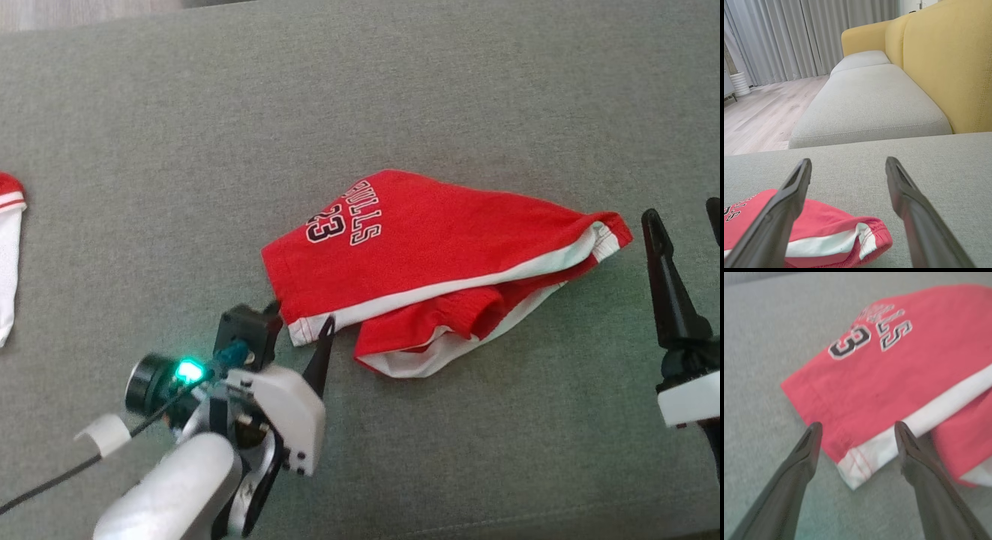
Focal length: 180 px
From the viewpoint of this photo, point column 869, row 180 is 31 centimetres away.
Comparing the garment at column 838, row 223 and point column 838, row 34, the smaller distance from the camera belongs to the garment at column 838, row 223.
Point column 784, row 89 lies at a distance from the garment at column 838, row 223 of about 328 centimetres.
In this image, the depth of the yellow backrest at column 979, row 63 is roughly 49 centimetres.
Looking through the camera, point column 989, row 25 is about 46 centimetres away.
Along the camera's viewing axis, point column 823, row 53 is 354 centimetres out.
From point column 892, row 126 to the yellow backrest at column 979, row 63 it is 27 centimetres.
